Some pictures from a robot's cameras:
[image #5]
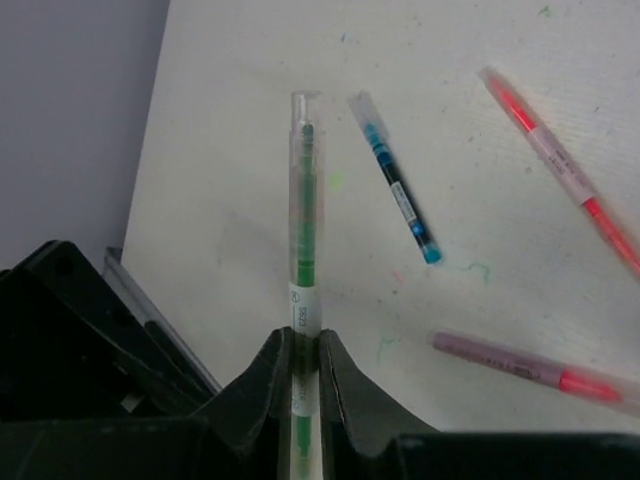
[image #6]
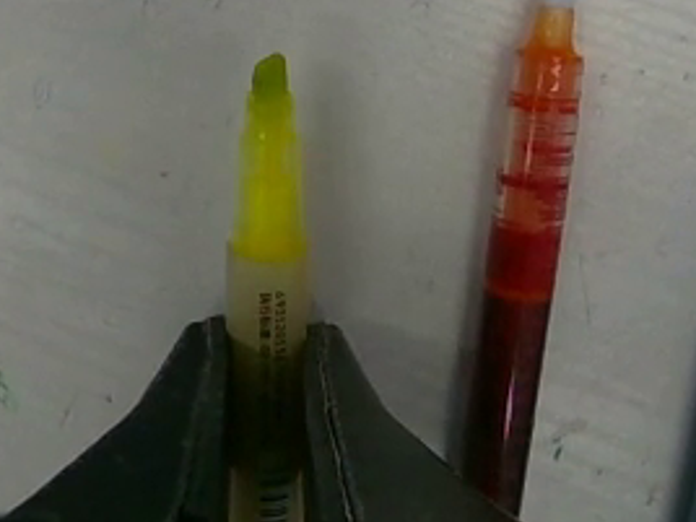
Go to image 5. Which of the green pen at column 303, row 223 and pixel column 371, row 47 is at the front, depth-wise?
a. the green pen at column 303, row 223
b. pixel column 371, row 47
a
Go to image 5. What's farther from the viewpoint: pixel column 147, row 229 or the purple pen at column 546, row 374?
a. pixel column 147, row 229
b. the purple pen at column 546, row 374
a
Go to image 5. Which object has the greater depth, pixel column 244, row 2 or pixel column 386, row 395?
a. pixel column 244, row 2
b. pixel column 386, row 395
a
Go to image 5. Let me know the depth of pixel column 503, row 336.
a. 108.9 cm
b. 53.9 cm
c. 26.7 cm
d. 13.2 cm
c
